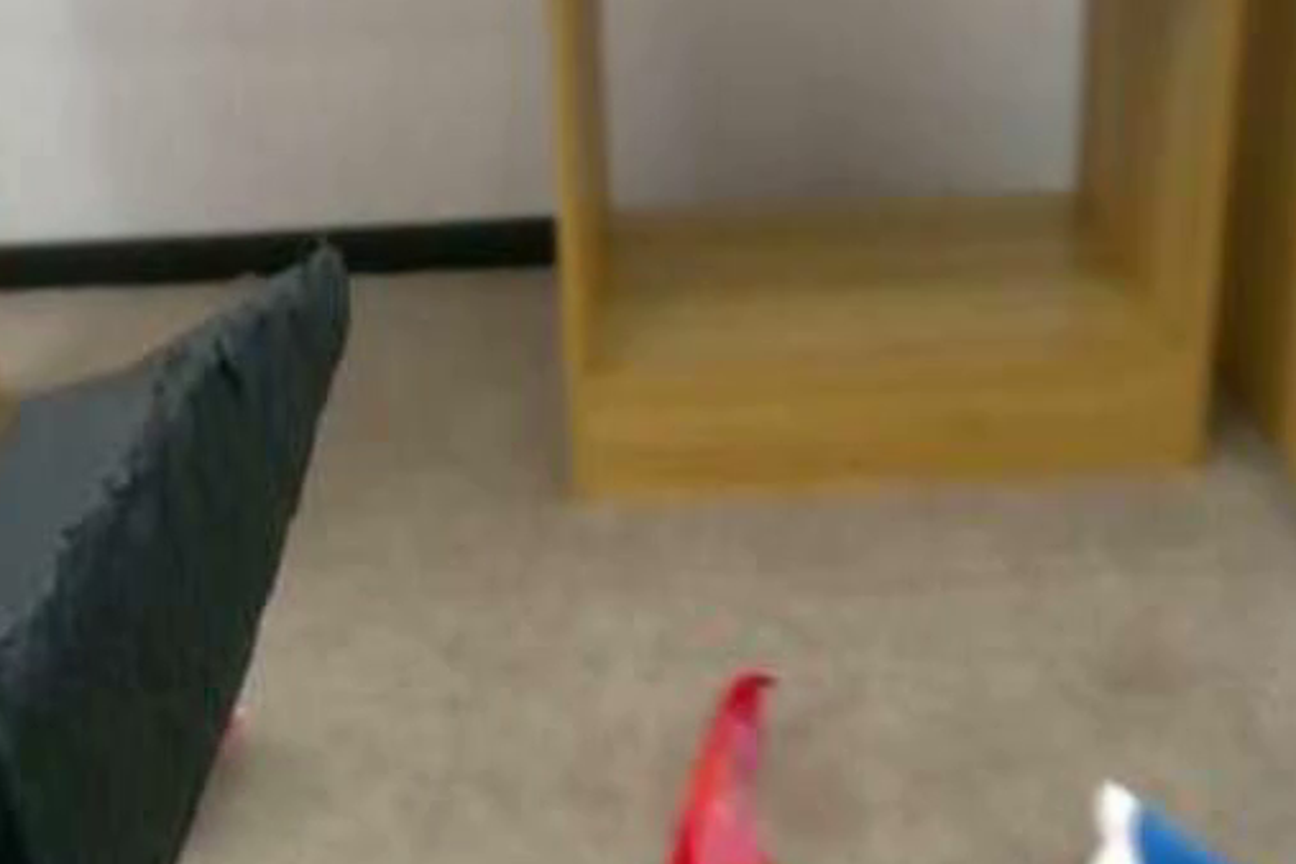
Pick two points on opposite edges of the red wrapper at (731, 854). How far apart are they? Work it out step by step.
Physical span ≈ 6.1 cm
Edge pixels: (673, 841), (770, 863)
Span in the image = √((770 - 673)² + (863 - 841)²) = 99 px
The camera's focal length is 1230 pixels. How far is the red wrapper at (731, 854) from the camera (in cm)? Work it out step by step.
Depth = focal length · physical span / span in the image = 1230 · 6.1 / 99 = 75.8 cm
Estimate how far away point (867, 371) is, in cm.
109.5
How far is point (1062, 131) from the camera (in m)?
1.526
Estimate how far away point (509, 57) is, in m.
1.478
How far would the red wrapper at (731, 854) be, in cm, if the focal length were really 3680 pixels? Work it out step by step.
Depth = focal length · physical span / span in the image = 3680 · 6.1 / 99 = 226.7 cm
